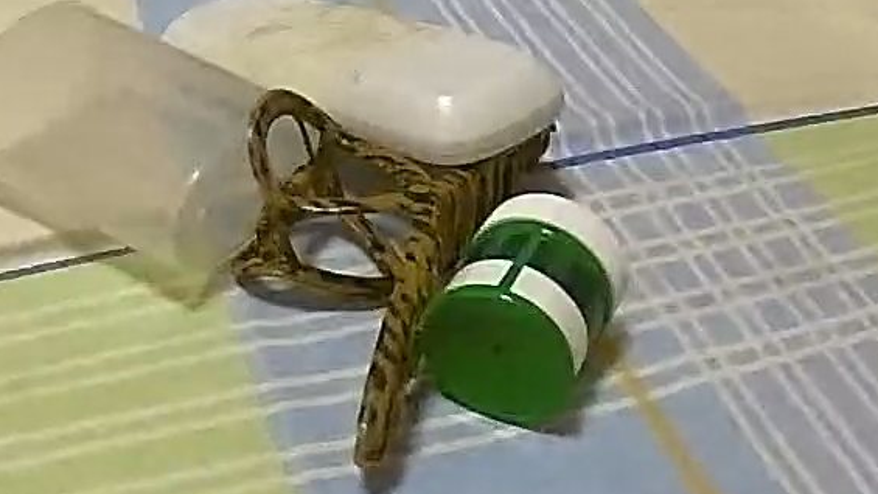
> What's the camera depth reading for the green-and-white spool? Tell me briefly.
20.4 cm or so.
> Quick check: width of the green-and-white spool? Tell me briefly.
2.8 cm or so.
> Give me a length estimate for the green-and-white spool. Answer in a sentence.
I'd put the green-and-white spool at 4.3 cm.
